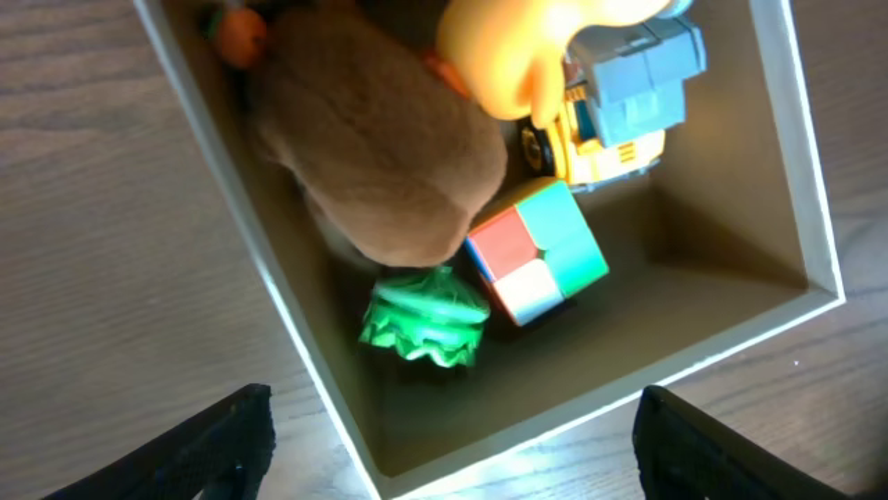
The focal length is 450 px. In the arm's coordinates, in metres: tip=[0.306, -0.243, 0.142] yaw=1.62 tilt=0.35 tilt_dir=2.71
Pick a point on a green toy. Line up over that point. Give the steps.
Green toy: pixel (421, 320)
Spot straight below the gripper: (406, 297)
Gap right in the picture ~ 0.006 m
Gap up in the picture ~ -0.010 m
Picture right, in the arm's axes = (cos(yaw), sin(yaw)) = (cos(1.62), sin(1.62)) = (-0.049, 0.999)
Picture up, in the arm's axes = (-sin(yaw), cos(yaw)) = (-0.999, -0.049)
Move = gap right * picture right + gap up * picture up = 0.006 * (-0.049, 0.999) + (-0.010) * (-0.999, -0.049) = (0.010, 0.006) m
New position = tip + move = (0.306, -0.243) + (0.010, 0.006) = (0.316, -0.237) m
Length of the move = sqrt(0.010**2 + 0.006**2) = 0.012 m
Lined up before the move (within 0.02 m)? 0.012 < 0.02, so yes
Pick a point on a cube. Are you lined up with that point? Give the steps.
Cube: pixel (536, 250)
Spot straight below the gripper: (406, 297)
Gap right in the picture ~ 0.055 m
Gap up in the picture ~ 0.020 m
Picture right, in the arm's axes = (cos(yaw), sin(yaw)) = (cos(1.62), sin(1.62)) = (-0.049, 0.999)
Picture up, in the arm's axes = (-sin(yaw), cos(yaw)) = (-0.999, -0.049)
Move = gap right * picture right + gap up * picture up = 0.055 * (-0.049, 0.999) + 0.020 * (-0.999, -0.049) = (-0.023, 0.054) m
New position = tip + move = (0.306, -0.243) + (-0.023, 0.054) = (0.283, -0.189) m
Length of the move = sqrt((-0.023)**2 + 0.054**2) = 0.059 m
Lined up (within 0.02 m)? 0.059 >= 0.02, so no
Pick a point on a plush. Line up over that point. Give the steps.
Plush: pixel (382, 153)
Spot straight below the gripper: (406, 297)
Gap right in the picture ~ -0.010 m
Gap up in the picture ~ 0.058 m
Picture right, in the arm's axes = (cos(yaw), sin(yaw)) = (cos(1.62), sin(1.62)) = (-0.049, 0.999)
Picture up, in the arm's axes = (-sin(yaw), cos(yaw)) = (-0.999, -0.049)
Move = gap right * picture right + gap up * picture up = -0.010 * (-0.049, 0.999) + 0.058 * (-0.999, -0.049) = (-0.057, -0.013) m
New position = tip + move = (0.306, -0.243) + (-0.057, -0.013) = (0.249, -0.256) m
Length of the move = sqrt((-0.057)**2 + (-0.013)**2) = 0.058 m
Lined up before the move (within 0.02 m)? 0.058 >= 0.02, so no
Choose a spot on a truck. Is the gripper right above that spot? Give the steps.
Truck: pixel (619, 103)
Spot straight below the gripper: (406, 297)
Gap right in the picture ~ 0.079 m
Gap up in the picture ~ 0.078 m
Picture right, in the arm's axes = (cos(yaw), sin(yaw)) = (cos(1.62), sin(1.62)) = (-0.049, 0.999)
Picture up, in the arm's axes = (-sin(yaw), cos(yaw)) = (-0.999, -0.049)
Move = gap right * picture right + gap up * picture up = 0.079 * (-0.049, 0.999) + 0.078 * (-0.999, -0.049) = (-0.082, 0.075) m
New position = tip + move = (0.306, -0.243) + (-0.082, 0.075) = (0.224, -0.168) m
Length of the move = sqrt((-0.082)**2 + 0.075**2) = 0.111 m
Lined up (within 0.02 m)? 0.111 >= 0.02, so no
